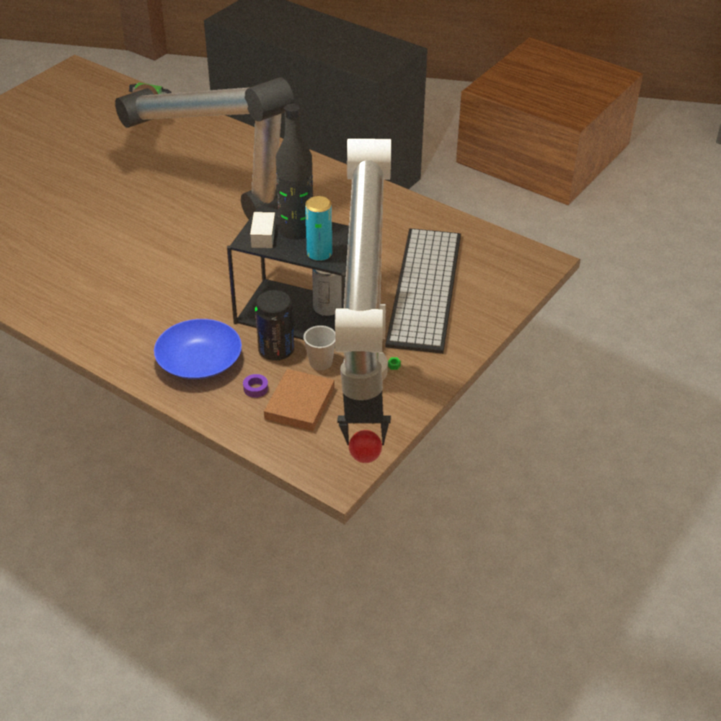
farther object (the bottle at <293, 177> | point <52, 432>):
point <52, 432>
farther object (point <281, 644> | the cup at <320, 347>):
point <281, 644>
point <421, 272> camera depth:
2.7 m
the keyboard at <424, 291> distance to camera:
2.7 m
